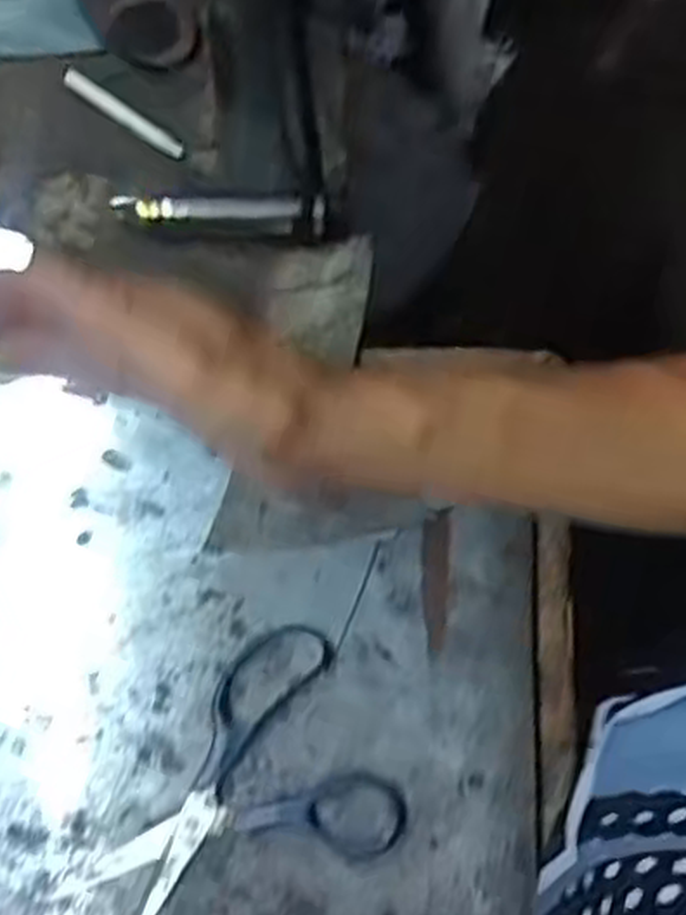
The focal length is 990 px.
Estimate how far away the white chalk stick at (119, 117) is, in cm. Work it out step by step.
Endpoints: (63, 74), (185, 157)
Actual span ~ 8.8 cm
Apparent span = sqrt((185 - 63)**2 + (157 - 74)**2) = 148 px
Depth = focal length * actual span / apparent span = 990 * 8.8 / 148 = 58.9 cm
